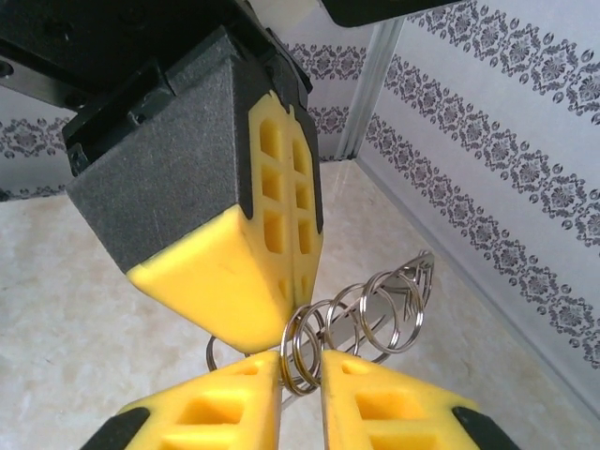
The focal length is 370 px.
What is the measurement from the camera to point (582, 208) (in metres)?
0.508

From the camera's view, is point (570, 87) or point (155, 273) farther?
point (570, 87)

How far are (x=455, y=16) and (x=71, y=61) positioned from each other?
0.703 meters

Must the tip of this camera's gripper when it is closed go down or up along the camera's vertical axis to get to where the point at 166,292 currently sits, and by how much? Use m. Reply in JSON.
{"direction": "up", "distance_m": 0.021}

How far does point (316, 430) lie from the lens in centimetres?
42.9

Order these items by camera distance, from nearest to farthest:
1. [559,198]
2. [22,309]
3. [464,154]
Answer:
[22,309] → [559,198] → [464,154]

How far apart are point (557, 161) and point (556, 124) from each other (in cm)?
5.3

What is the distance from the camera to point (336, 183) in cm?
80.2

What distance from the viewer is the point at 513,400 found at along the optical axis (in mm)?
504

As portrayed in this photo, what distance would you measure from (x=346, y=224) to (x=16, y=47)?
25.30 inches

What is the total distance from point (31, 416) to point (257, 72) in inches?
18.26

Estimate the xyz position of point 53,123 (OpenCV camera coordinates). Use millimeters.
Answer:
(-407, -175, 603)

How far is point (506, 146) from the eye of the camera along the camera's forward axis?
0.587 metres

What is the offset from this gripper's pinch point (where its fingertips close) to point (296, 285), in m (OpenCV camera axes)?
(-0.002, -0.020, 0.005)

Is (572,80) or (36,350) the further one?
(572,80)

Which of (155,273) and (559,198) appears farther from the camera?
(559,198)

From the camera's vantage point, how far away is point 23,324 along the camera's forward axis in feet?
1.483

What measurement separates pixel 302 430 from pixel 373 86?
0.694 m

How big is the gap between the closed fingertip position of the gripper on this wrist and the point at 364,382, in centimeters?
2.4

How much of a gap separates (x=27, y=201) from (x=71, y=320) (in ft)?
0.847

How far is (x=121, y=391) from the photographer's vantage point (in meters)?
0.419

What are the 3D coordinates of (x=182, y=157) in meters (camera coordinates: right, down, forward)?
(-0.027, -0.016, 0.083)

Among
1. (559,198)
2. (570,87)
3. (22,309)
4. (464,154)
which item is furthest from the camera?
(464,154)

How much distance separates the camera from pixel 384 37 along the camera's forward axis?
745mm

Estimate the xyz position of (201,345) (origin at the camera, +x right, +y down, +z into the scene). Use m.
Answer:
(-0.129, 0.151, 0.478)

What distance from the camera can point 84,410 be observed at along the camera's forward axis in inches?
15.67

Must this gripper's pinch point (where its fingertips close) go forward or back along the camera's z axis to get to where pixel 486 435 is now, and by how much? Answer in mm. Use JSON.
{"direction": "back", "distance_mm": 36}
